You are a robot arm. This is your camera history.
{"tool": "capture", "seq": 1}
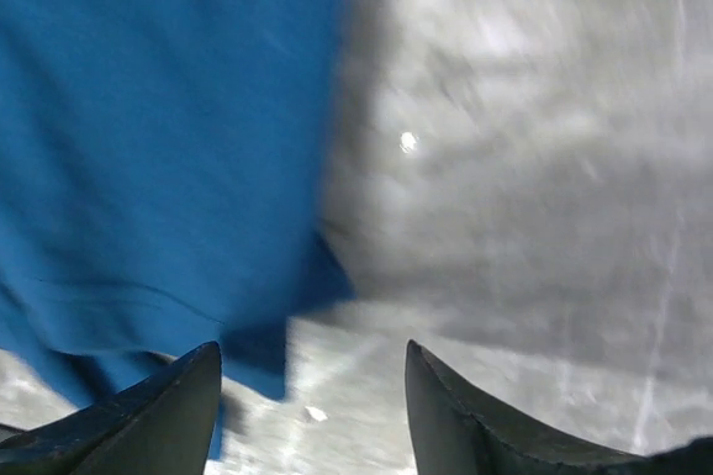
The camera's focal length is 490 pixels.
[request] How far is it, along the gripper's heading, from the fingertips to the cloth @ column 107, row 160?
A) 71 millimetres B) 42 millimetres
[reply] B)
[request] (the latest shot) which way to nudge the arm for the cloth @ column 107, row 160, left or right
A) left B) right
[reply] A)
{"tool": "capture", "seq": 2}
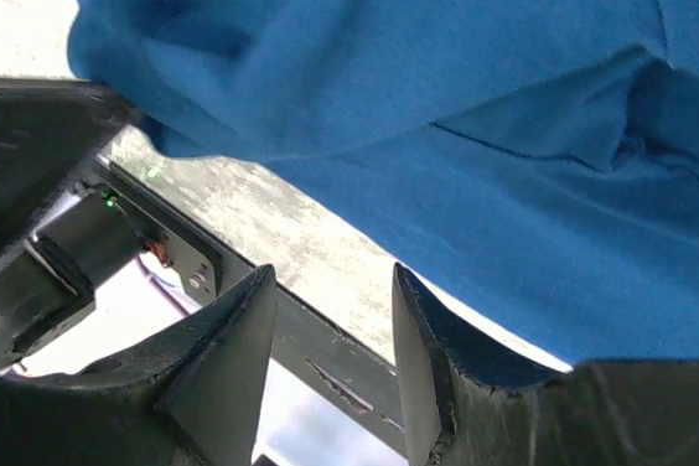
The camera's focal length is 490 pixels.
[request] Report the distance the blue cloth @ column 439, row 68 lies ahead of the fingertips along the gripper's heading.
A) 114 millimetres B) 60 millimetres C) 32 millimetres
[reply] C)
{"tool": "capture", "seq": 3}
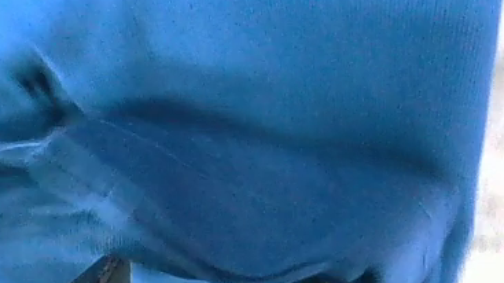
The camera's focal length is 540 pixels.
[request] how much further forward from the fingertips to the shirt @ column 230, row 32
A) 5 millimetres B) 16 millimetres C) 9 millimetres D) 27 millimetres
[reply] D)
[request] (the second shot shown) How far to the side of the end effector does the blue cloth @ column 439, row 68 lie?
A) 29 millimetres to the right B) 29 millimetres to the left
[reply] A)
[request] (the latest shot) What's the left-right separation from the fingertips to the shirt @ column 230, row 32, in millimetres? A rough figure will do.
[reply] 12 millimetres to the right.
